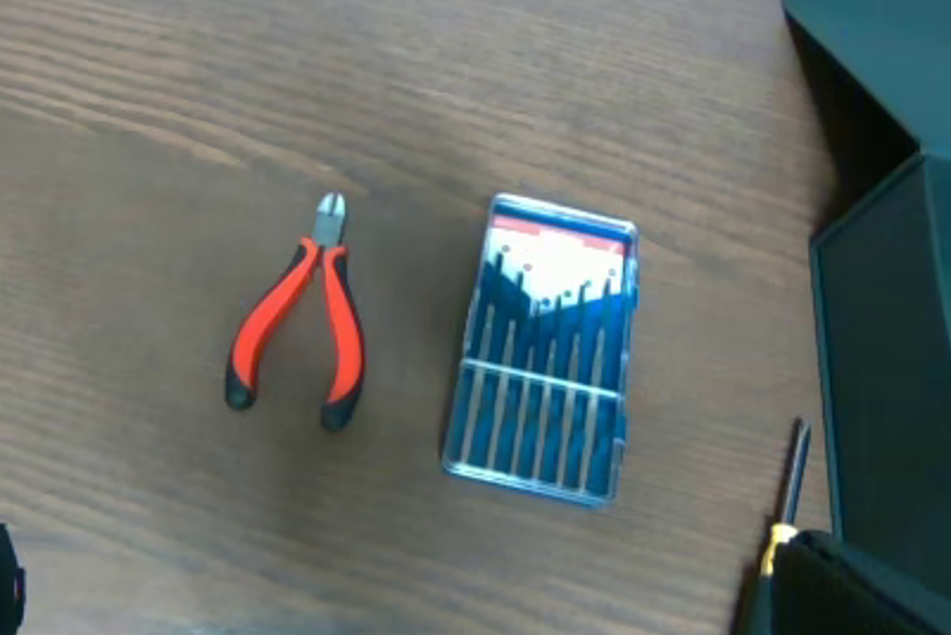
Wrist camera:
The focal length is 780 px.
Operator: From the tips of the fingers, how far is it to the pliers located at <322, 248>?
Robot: approx 26.1 centimeters
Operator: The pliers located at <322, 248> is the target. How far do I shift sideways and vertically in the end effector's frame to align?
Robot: 3.4 centimeters left, 6.2 centimeters down
